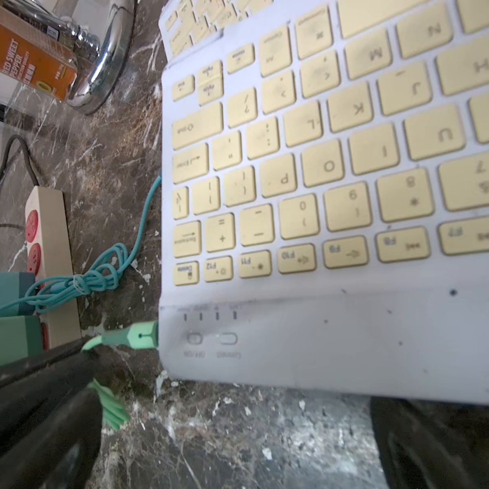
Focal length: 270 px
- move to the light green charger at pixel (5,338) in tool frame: Left by 8 inches; down by 3 inches; forward by 4 inches
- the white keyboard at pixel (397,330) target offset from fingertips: Right by 2 inches; up by 1 inch; back by 0 inches
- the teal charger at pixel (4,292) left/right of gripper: Left
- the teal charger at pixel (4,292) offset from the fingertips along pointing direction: 6 inches
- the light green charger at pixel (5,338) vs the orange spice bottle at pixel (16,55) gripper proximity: The light green charger
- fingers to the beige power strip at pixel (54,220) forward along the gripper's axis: 9 inches
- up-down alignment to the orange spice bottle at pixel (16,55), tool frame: Up by 5 inches
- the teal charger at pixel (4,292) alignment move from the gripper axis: Left by 9 inches; down by 3 inches
